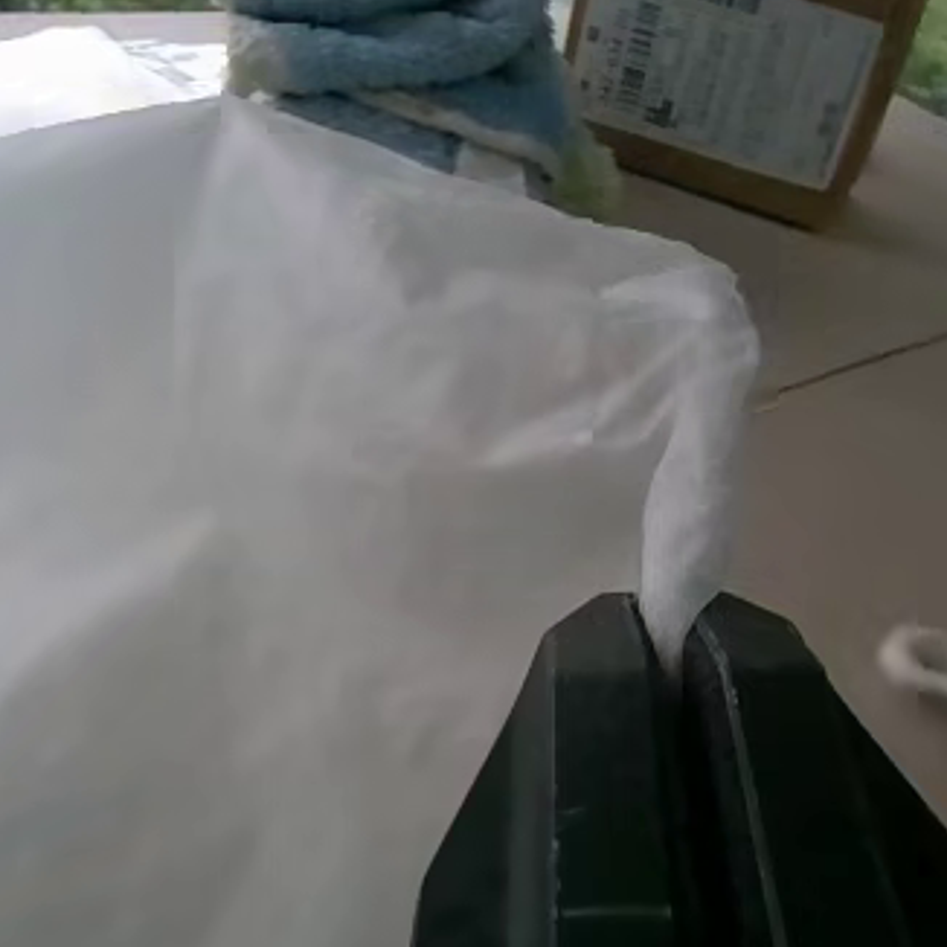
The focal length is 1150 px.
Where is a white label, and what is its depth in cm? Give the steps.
Pixel: (730, 71)
Edge pixels: (584, 26), (851, 106)
Span in the image = sqrt((851 - 584)^2 + (106 - 26)^2) = 279 px
Real span ≈ 11.3 cm
Distance from the camera = focal length * real span / span in the image = 1150 * 11.3 / 279 = 46.6 cm
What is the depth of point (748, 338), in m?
0.115
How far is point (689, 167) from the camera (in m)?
0.481
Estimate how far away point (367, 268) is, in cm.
13.4
